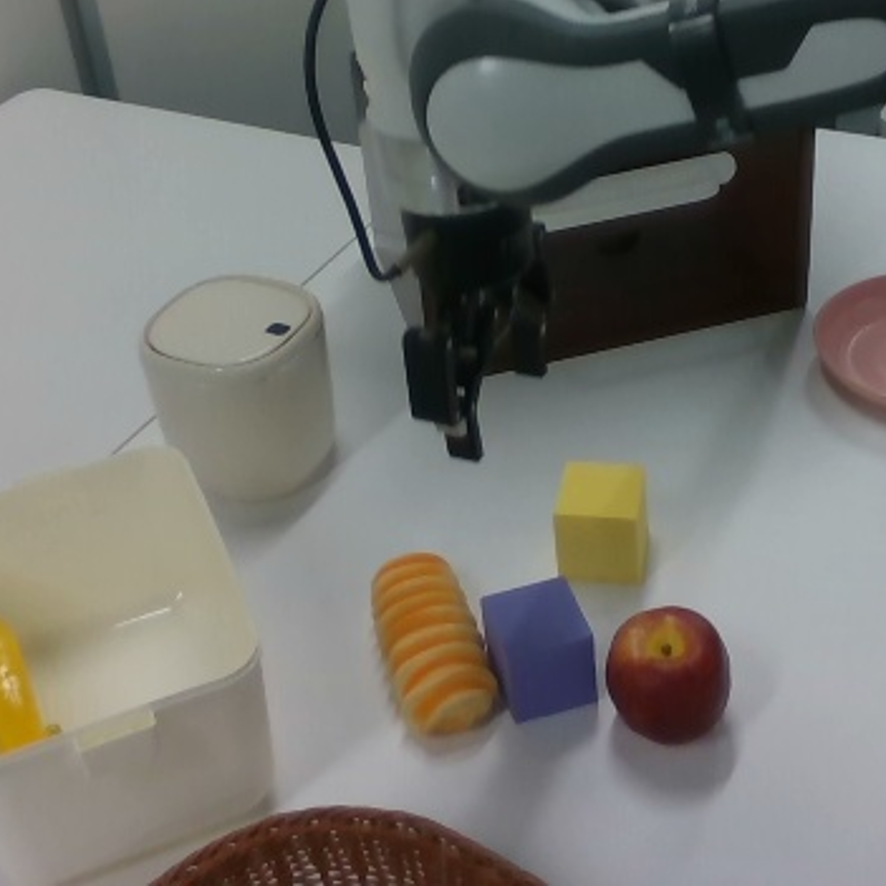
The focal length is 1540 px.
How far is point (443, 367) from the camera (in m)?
0.85
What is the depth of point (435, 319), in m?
0.88
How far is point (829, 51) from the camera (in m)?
0.62
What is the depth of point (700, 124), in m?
0.66
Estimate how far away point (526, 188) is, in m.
0.69
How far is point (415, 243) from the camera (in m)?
0.86
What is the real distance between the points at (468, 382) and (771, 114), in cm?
30.2
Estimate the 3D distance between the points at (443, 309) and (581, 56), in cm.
25.4
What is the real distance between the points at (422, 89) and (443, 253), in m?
0.18
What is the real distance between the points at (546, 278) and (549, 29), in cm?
31.5
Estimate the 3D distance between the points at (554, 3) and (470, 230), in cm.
19.1
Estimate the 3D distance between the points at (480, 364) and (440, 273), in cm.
6.2
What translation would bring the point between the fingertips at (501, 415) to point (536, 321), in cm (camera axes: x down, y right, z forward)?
-5.8, 2.2, 0.4
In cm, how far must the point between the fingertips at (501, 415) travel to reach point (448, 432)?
6.2
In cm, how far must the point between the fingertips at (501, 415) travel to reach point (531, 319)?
6.2
